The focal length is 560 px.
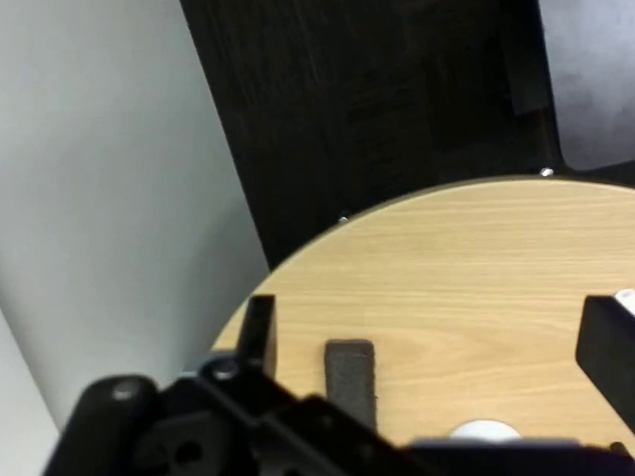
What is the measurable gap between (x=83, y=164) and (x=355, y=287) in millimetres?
386

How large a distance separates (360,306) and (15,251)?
34.7 centimetres

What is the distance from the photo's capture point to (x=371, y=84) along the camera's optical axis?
126.5 cm

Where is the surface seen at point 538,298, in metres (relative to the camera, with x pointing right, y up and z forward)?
(0.215, -0.059, 0.544)

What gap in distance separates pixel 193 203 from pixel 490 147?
0.668m

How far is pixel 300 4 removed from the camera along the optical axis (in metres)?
1.239

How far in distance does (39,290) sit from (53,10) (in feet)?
1.246

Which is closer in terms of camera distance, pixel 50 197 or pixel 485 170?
pixel 50 197

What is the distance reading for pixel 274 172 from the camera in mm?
1346

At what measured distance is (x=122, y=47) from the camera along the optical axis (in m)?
0.907

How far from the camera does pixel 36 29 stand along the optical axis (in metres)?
0.679

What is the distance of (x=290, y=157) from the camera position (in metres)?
1.333

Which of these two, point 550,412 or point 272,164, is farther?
point 272,164

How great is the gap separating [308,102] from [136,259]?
65.4 centimetres

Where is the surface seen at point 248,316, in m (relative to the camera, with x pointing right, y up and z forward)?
(-0.017, -0.020, 0.140)

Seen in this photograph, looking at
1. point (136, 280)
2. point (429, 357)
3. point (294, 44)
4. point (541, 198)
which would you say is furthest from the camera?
point (294, 44)

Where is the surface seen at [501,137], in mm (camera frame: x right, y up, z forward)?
(407, 223, 1250)

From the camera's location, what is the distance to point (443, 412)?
597 millimetres

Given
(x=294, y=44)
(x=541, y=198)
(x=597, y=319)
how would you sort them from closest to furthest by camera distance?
(x=597, y=319) < (x=541, y=198) < (x=294, y=44)

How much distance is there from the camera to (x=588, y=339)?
6.02 inches

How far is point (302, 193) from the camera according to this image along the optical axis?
4.435ft

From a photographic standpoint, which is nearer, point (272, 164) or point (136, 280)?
point (136, 280)

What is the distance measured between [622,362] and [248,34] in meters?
1.255
